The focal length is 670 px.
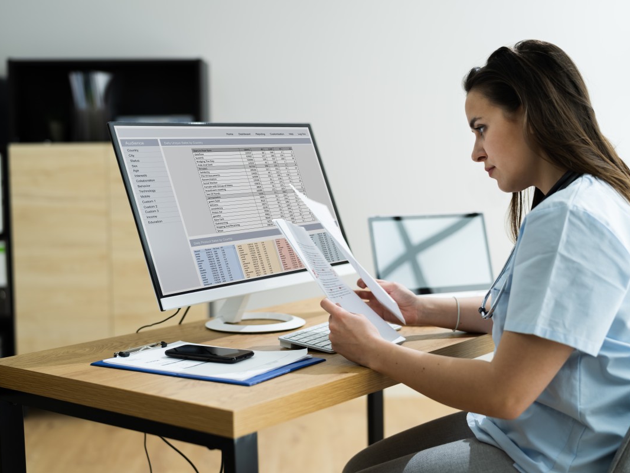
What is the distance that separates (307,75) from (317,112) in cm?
19

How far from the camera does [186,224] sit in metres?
1.39

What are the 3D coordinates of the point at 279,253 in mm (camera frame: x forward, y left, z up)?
(1563, 83, -41)

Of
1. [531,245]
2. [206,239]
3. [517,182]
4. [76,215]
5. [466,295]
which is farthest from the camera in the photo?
[76,215]

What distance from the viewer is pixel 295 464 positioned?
8.48ft

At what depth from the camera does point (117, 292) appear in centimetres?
306

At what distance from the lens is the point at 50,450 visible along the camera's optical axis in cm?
273

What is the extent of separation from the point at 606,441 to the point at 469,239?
40.6 inches

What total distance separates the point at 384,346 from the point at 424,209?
234 centimetres

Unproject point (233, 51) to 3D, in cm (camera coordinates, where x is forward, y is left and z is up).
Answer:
(337, 41, 93)

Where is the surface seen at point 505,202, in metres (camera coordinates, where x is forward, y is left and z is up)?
(3.34, -0.96, 0.17)

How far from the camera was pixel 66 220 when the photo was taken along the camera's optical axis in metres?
3.04

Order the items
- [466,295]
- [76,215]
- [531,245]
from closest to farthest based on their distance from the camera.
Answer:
[531,245], [466,295], [76,215]

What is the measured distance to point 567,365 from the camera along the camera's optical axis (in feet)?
3.16

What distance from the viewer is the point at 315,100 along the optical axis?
3364 millimetres

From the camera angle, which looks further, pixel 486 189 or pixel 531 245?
pixel 486 189

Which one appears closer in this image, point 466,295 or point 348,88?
point 466,295

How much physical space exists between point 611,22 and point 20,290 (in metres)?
3.08

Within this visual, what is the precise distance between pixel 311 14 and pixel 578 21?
4.30 feet

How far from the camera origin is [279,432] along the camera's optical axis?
300 centimetres

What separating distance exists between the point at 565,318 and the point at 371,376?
34cm

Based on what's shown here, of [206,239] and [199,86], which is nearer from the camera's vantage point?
[206,239]

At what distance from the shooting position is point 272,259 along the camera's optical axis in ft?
5.07
